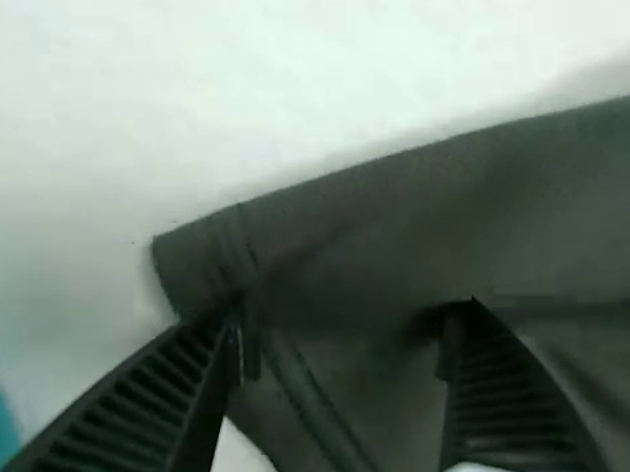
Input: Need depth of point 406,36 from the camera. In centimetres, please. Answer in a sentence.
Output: The camera sees point 406,36 at a depth of 11 cm.
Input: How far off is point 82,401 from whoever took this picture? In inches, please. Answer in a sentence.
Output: The distance from the camera to point 82,401 is 4 in.
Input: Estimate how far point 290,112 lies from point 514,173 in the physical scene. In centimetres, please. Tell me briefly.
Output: Straight-line distance, point 514,173 to point 290,112: 5 cm.
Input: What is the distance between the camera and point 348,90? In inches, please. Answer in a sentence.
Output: In camera coordinates, point 348,90 has a depth of 4 in.
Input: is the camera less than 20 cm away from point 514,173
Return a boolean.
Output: True
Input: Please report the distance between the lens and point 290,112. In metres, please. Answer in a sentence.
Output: In this image, the depth of point 290,112 is roughly 0.11 m.
